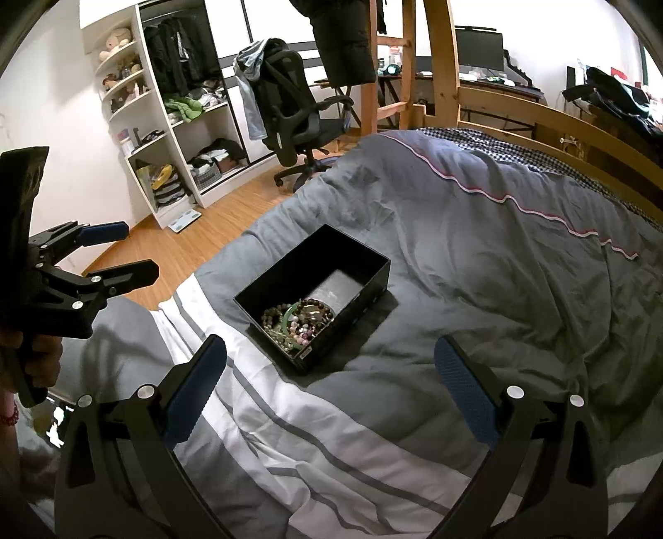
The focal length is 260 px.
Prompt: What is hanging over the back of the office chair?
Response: A light grey-blue piece of clothing is draped over the back of the chair.

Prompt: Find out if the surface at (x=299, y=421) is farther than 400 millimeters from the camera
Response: no

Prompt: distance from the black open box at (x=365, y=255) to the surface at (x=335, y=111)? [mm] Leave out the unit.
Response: 2190

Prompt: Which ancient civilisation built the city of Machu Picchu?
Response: The Inca

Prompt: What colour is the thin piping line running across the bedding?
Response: Pinkish red

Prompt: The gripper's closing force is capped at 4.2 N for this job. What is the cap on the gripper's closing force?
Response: The closing force is capped at 4.2 N.

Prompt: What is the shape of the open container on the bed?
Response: It is a rectangular box.

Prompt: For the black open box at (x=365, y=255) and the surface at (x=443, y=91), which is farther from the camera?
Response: surface at (x=443, y=91)

